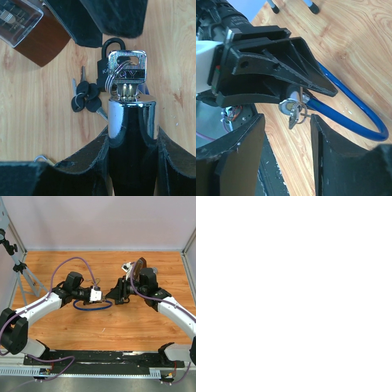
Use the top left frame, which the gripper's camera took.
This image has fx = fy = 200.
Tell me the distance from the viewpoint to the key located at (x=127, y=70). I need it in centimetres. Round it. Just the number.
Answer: 9
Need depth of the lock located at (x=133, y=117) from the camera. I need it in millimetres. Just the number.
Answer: 86
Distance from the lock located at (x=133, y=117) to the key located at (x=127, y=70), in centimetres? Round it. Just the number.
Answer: 2
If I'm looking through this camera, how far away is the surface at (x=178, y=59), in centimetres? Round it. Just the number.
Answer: 28
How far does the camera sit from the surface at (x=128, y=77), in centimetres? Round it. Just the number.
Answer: 9
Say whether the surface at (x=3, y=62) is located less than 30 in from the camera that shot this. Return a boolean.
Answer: True
